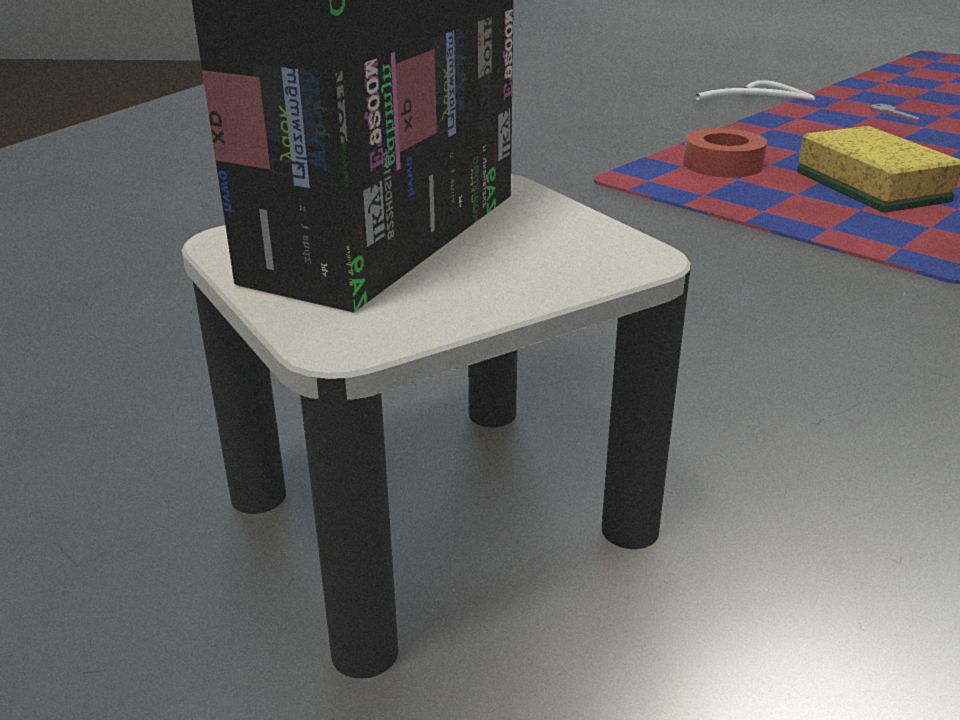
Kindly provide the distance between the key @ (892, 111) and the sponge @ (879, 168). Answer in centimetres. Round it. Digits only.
25
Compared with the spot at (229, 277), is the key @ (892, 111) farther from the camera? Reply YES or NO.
YES
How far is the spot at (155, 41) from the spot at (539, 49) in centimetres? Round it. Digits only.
350
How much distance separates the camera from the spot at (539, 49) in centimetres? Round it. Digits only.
105
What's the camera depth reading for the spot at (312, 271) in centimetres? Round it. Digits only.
24
